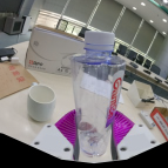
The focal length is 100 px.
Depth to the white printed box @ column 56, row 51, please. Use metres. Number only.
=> 0.493
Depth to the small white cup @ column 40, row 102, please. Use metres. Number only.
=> 0.247
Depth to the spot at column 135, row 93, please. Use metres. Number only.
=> 0.625
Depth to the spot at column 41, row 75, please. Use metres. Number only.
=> 0.512
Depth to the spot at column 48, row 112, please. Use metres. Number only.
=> 0.282
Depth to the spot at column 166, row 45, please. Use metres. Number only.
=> 3.256
